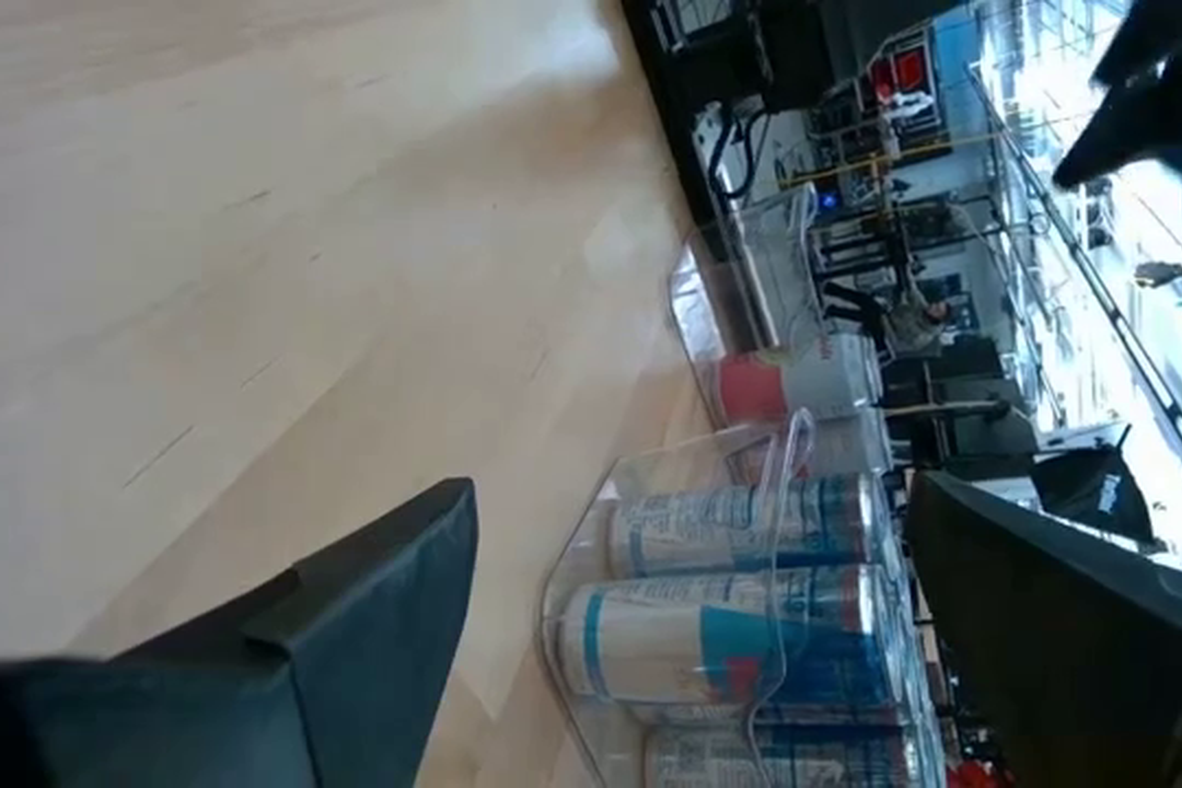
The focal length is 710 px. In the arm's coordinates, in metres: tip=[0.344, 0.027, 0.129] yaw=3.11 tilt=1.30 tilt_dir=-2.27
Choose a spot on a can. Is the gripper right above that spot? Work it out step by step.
Can: at (688, 532)
Where the gripper would land: (117, 587)
Offset right in the picture ≈ 0.215 m
Offset up in the picture ≈ 0.066 m
Picture right, in the arm's axes = (cos(yaw), sin(yaw)) = (cos(3.11), sin(3.11)) = (-1.000, 0.032)
Picture up, in the arm's axes = (-sin(yaw), cos(yaw)) = (-0.032, -1.000)
Move = offset right × picture right + offset up × picture up = 0.215 × (-1.000, 0.032) + 0.066 × (-0.032, -1.000) = (-0.217, -0.059) m
Target = tip + move = (0.344, 0.027) + (-0.217, -0.059) = (0.127, -0.032) m
Distance to move = √((-0.217)² + (-0.059)²) = 0.225 m
Lined up (within 0.02 m)? 0.225 ≥ 0.02, so no
